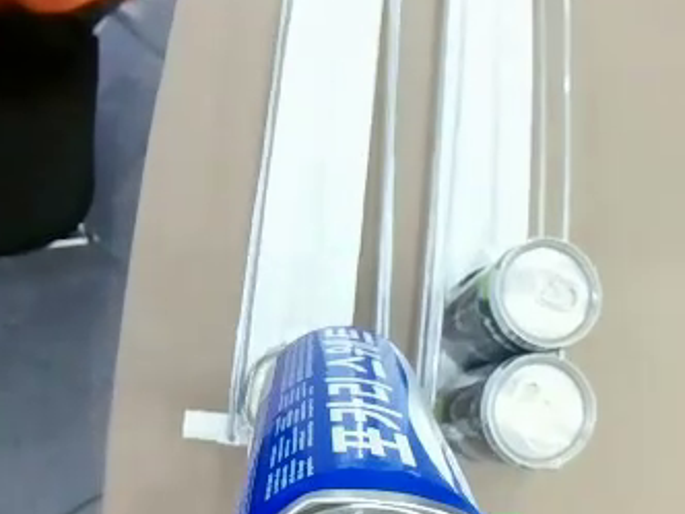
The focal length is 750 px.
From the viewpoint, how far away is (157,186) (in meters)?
0.501

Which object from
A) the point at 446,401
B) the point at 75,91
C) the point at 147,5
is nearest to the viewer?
the point at 446,401

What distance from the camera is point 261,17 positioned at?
535mm

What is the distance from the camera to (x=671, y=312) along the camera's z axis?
20.04 inches

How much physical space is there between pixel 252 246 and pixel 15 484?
104.7 centimetres

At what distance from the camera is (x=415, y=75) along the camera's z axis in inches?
20.95

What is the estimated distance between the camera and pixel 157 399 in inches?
18.43

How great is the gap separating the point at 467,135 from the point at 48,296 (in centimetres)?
107.6

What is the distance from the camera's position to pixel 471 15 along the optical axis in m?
0.546

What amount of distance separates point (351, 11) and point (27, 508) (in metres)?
1.136

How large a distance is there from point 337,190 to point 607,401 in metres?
0.236

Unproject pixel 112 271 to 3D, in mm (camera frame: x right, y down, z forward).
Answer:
(-438, 23, 1387)

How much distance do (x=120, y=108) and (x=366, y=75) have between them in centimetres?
106.4

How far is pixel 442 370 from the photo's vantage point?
1.569 ft

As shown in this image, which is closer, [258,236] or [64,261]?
[258,236]

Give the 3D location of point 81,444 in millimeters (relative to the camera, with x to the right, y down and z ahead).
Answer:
(-485, 341, 1300)

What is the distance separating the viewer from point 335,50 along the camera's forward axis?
53.0cm

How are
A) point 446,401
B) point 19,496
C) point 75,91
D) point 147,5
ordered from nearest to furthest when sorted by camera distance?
point 446,401 → point 75,91 → point 19,496 → point 147,5

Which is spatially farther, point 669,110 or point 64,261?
point 64,261

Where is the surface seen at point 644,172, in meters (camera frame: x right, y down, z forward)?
(0.227, -0.067, 0.532)

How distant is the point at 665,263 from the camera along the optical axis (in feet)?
1.696

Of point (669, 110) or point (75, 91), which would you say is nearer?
point (669, 110)

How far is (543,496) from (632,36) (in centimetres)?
36.4
